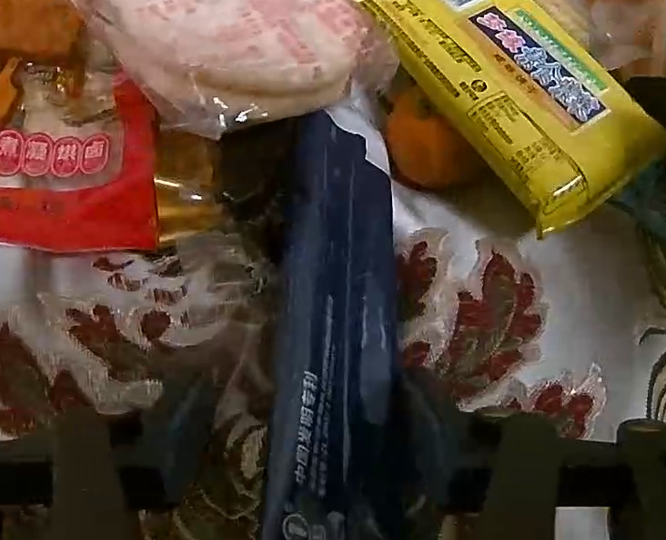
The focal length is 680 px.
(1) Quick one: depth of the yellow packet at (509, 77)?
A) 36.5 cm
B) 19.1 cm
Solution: B
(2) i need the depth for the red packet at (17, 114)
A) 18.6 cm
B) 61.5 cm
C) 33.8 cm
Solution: A
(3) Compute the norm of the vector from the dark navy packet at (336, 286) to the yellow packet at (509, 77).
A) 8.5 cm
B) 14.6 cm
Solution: A
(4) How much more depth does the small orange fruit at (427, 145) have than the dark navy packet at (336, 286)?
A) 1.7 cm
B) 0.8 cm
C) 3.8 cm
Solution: C
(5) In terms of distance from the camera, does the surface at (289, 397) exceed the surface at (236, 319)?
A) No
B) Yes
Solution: A
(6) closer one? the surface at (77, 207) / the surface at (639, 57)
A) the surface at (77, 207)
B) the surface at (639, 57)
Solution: A
